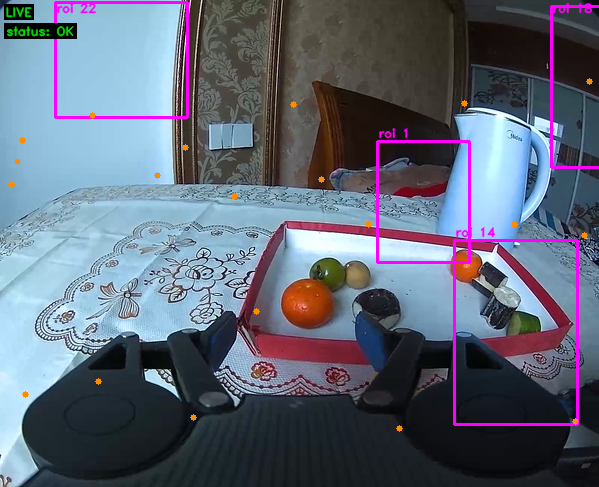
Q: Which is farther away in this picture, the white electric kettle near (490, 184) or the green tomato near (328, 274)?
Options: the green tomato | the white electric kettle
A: the white electric kettle
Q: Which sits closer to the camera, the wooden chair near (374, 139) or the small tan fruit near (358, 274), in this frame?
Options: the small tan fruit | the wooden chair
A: the small tan fruit
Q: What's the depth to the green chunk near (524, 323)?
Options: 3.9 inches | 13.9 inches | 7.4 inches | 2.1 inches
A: 7.4 inches
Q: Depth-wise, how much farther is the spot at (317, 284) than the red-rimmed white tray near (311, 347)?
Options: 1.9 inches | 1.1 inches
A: 1.9 inches
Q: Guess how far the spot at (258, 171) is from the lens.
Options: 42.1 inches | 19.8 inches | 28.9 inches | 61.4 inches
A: 42.1 inches
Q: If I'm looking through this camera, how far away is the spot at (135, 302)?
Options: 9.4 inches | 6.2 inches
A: 9.4 inches
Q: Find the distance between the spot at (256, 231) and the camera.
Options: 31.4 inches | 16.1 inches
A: 16.1 inches
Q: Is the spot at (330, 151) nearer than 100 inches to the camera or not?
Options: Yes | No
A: Yes
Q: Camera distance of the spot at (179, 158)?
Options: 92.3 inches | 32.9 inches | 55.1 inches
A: 32.9 inches
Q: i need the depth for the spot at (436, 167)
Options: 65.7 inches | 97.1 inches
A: 65.7 inches
